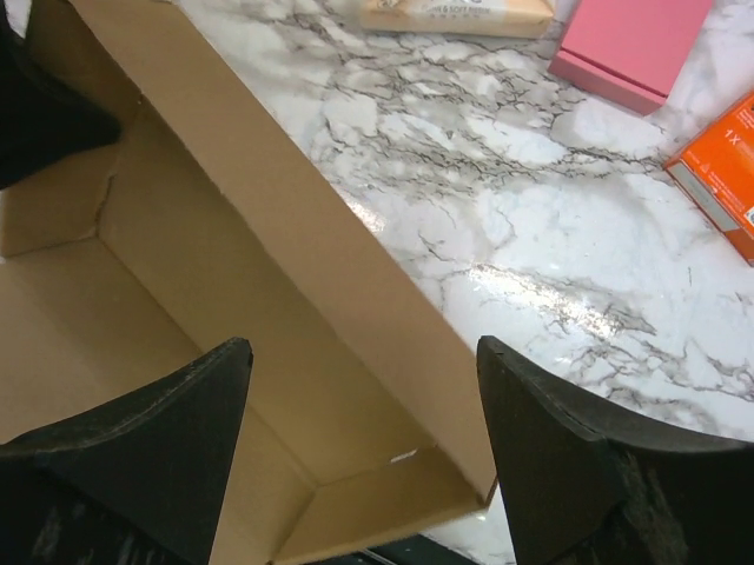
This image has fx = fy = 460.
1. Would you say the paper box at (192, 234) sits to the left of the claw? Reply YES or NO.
YES
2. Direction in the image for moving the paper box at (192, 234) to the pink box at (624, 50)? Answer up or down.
up
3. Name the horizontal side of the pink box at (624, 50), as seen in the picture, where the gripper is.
left
